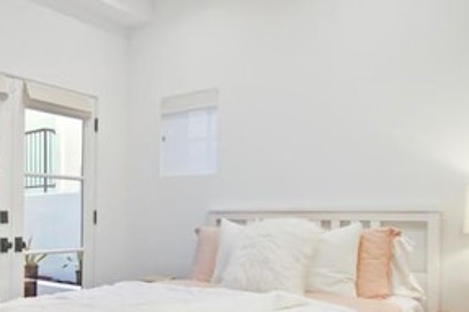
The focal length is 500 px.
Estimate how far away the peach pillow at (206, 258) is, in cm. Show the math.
Edges: (208, 226), (202, 282)
Actual span ≈ 39.9 cm
Span in pixels = √((208 − 202)² + (282 − 226)²) = 56 px
Depth = focal length × actual span ÷ span in pixels = 500 × 39.9 ÷ 56 = 356.2 cm
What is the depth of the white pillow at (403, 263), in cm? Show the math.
Edges: (401, 234), (418, 301)
Actual span ≈ 40.6 cm
Span in pixels = √((418 − 401)² + (301 − 234)²) = 69 px
Depth = focal length × actual span ÷ span in pixels = 500 × 40.6 ÷ 69 = 294.2 cm
